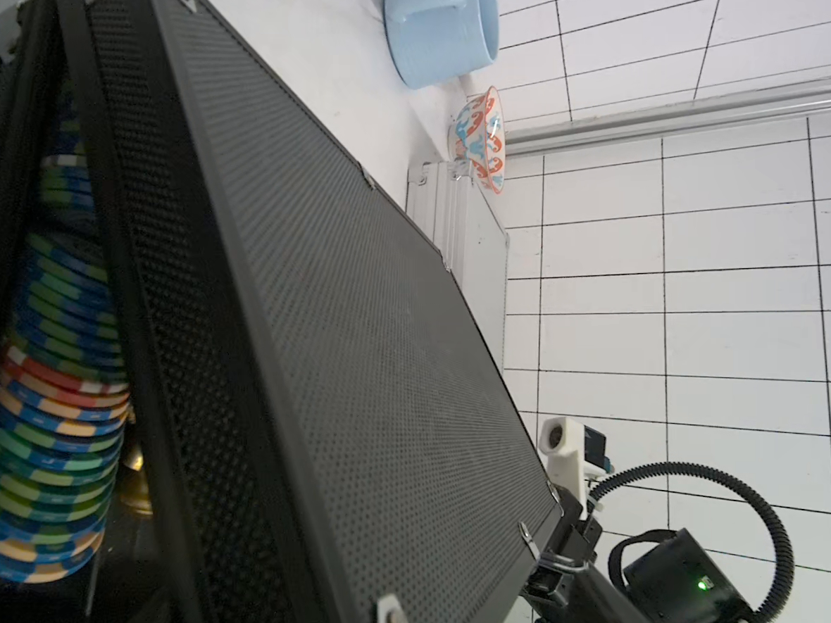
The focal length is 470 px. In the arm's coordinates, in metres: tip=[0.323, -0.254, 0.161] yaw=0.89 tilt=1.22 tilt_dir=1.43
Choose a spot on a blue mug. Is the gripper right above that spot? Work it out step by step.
Blue mug: pixel (441, 17)
Spot straight below the gripper: (367, 588)
Error right in the picture ≈ 0.310 m
Error up in the picture ≈ 0.312 m
Picture right, in the arm's axes = (cos(yaw), sin(yaw)) = (cos(0.89), sin(0.89)) = (0.629, 0.777)
Picture up, in the arm's axes = (-sin(yaw), cos(yaw)) = (-0.777, 0.629)
Move = error right · picture right + error up · picture up = 0.310 · (0.629, 0.777) + 0.312 · (-0.777, 0.629) = (-0.047, 0.437) m
Target = tip + move = (0.323, -0.254) + (-0.047, 0.437) = (0.276, 0.183) m
Distance to move = √((-0.047)² + 0.437²) = 0.440 m
Lined up (within 0.02 m)? 0.440 ≥ 0.02, so no
